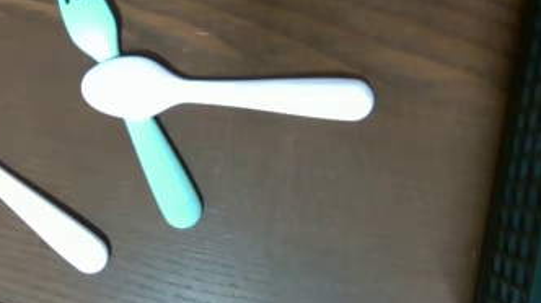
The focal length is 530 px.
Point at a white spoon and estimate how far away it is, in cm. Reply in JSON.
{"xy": [131, 88], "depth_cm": 29.0}
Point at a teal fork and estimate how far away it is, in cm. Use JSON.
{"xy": [88, 15], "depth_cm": 28.7}
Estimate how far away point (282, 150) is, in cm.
29.6
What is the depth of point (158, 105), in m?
0.292
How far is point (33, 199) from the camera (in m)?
0.305
